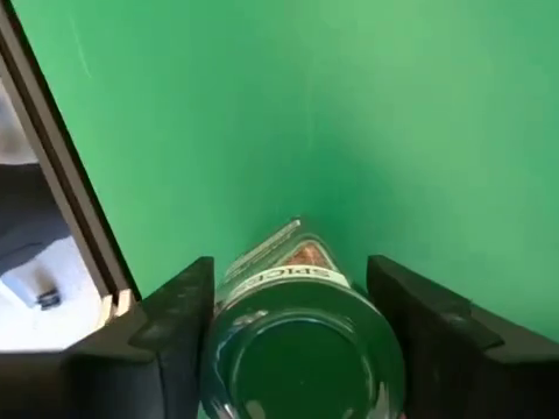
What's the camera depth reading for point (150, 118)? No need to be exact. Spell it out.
eight inches

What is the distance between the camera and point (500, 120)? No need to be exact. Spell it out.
seven inches

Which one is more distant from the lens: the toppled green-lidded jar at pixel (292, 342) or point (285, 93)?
point (285, 93)

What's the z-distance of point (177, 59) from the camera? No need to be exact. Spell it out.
eight inches

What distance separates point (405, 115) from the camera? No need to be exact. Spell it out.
seven inches

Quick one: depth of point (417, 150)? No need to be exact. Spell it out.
seven inches

